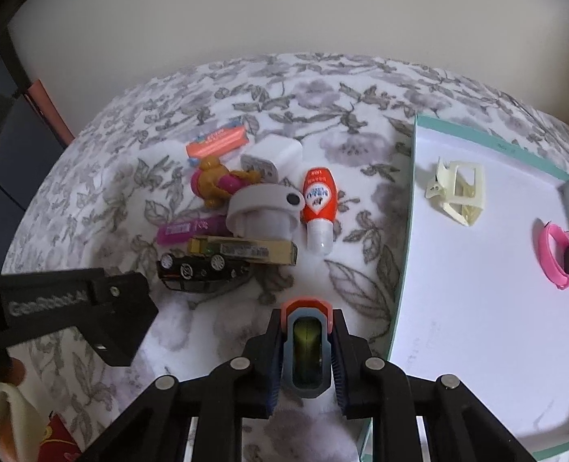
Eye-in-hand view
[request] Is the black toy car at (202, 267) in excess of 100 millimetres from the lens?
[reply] yes
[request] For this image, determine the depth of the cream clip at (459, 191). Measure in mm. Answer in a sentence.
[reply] The distance from the camera to the cream clip at (459, 191) is 165 millimetres.
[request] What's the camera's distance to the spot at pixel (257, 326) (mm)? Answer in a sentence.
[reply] The camera's distance to the spot at pixel (257, 326) comes out to 165 millimetres.
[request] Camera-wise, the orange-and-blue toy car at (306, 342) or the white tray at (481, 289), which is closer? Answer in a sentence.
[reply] Between the orange-and-blue toy car at (306, 342) and the white tray at (481, 289), the lens is nearest to the orange-and-blue toy car.
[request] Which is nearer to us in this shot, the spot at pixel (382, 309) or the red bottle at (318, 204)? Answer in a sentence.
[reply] Comparing how far the spot at pixel (382, 309) and the red bottle at (318, 204) are from the camera, the nearer is the spot at pixel (382, 309).
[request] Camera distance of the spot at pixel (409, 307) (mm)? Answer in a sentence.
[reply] The camera sees the spot at pixel (409, 307) at a depth of 148 millimetres.
